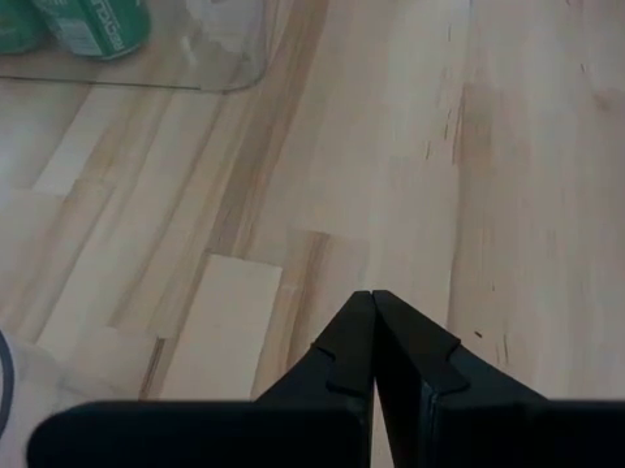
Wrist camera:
Of pixel x=304, y=280 and pixel x=508, y=37, the one in front from the camera's view is pixel x=304, y=280.
The estimated depth of pixel x=193, y=264 from the camera is 23.8 cm.
Comparing pixel x=598, y=365 and pixel x=154, y=91, the more distant object is pixel x=154, y=91.
